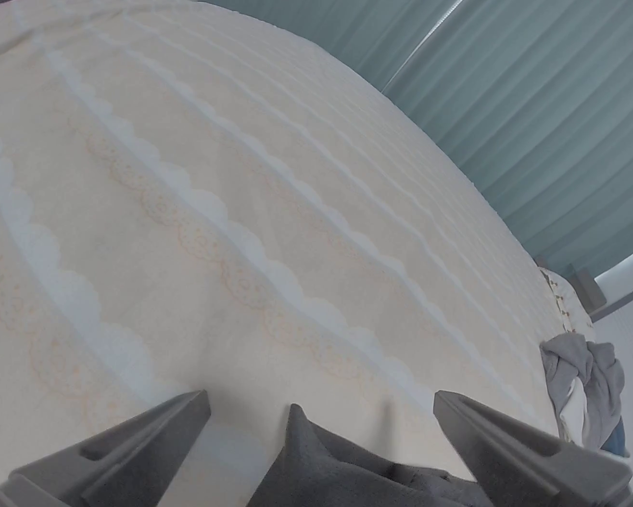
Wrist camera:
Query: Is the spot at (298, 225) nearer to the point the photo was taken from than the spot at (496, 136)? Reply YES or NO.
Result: YES
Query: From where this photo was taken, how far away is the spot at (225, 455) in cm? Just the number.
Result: 6.7
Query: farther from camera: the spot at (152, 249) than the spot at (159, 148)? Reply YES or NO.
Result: NO
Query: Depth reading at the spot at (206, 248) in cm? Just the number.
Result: 11.3
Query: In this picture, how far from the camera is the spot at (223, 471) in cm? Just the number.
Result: 6.3
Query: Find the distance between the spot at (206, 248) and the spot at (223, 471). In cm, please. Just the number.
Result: 9.3
